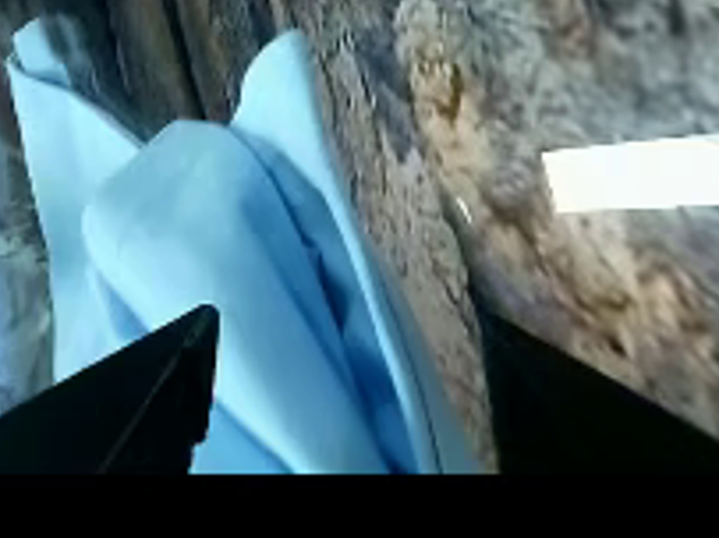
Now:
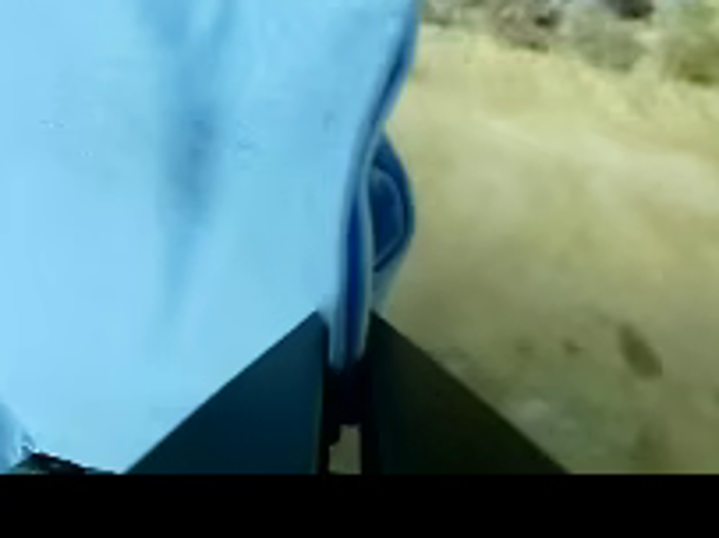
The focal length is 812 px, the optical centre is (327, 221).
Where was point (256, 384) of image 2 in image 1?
on the gripper
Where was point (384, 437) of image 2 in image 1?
on the gripper
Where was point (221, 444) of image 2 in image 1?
on the gripper
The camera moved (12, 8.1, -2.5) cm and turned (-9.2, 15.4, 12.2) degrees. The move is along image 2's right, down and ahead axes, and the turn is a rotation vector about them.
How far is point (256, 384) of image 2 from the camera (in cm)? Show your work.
In image 1: it moves with the camera, so can't triangulate
Estimated depth ≈ 12.2 cm
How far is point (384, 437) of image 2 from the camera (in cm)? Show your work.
In image 1: it moves with the camera, so can't triangulate
Estimated depth ≈ 10.5 cm
